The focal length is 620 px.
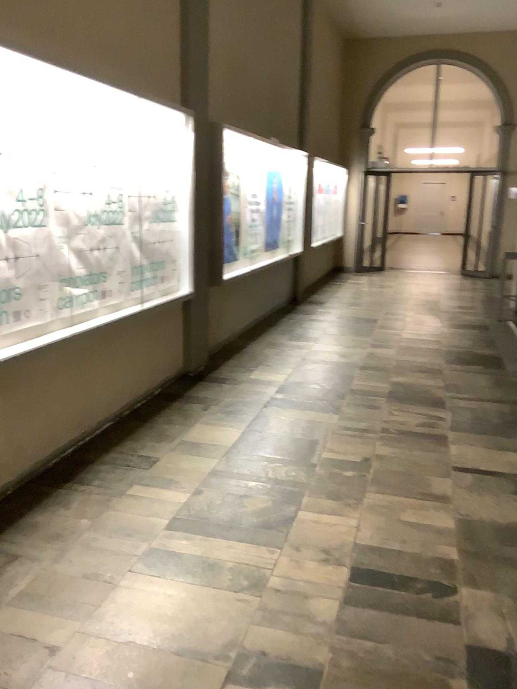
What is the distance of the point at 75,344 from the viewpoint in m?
3.70

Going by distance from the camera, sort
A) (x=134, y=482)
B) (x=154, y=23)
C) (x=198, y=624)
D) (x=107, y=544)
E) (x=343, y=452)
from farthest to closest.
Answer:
(x=154, y=23), (x=343, y=452), (x=134, y=482), (x=107, y=544), (x=198, y=624)

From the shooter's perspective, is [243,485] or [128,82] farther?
[128,82]

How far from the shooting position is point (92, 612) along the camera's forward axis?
233 centimetres

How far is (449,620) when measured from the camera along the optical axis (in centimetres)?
237

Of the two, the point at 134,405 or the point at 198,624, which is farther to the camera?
the point at 134,405

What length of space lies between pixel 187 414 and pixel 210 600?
7.15 ft

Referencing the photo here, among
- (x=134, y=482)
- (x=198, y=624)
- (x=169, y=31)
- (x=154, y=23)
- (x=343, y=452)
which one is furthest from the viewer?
(x=169, y=31)

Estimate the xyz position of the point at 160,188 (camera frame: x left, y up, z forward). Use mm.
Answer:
(725, 1162, 4564)

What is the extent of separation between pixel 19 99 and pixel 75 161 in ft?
1.87

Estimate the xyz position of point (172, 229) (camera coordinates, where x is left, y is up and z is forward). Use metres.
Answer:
(0.68, 0.91, 4.84)

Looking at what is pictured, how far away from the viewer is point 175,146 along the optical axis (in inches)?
186

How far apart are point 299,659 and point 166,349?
10.3 feet

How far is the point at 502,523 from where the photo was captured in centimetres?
310

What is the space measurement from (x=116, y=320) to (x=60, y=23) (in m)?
1.79

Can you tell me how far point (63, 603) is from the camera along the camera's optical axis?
2.37 meters

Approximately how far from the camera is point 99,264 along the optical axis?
151 inches

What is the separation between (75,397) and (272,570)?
1.74 m

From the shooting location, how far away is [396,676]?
2067 mm

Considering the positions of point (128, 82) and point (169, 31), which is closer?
point (128, 82)

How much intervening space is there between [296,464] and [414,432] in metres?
1.04

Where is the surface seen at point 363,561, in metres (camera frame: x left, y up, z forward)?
(-0.46, -0.95, 2.73)

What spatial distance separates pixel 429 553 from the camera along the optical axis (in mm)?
2823
